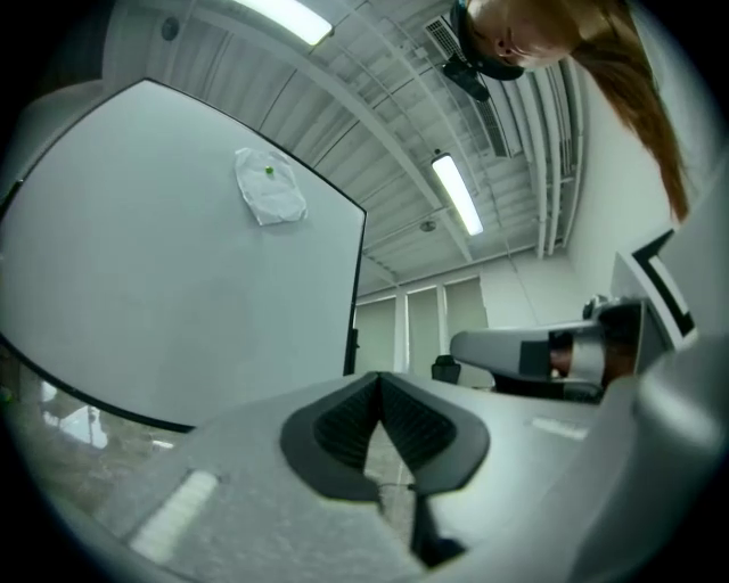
What's the distance to the point at (388, 245) from the camera position?
The depth is 271 cm.
Tell me the distance from the camera to the white cloth at (270, 188).
Its depth is about 40 cm.
Can you measure the point at (469, 379) to the point at (424, 371)?
It's about 78 cm.
So how far away from us is the point at (483, 213) in this picture?
187 cm.
the depth at the point at (379, 128)?
The depth is 104 cm.
